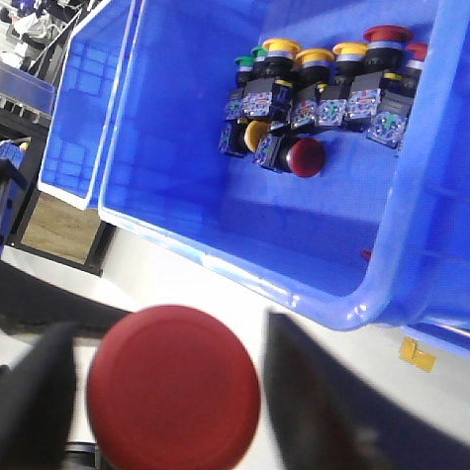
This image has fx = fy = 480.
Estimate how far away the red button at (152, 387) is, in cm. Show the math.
Real span ≈ 3.3 cm
Edge pixels: (87, 387), (258, 387)
Span in pixels = 258 − 87 = 171 px
Depth = focal length × real span ÷ span in pixels = 480 × 3.3 ÷ 171 = 9.3 cm
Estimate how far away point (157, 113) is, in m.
0.594
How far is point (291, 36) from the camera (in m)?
0.565
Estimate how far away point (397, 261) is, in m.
0.203
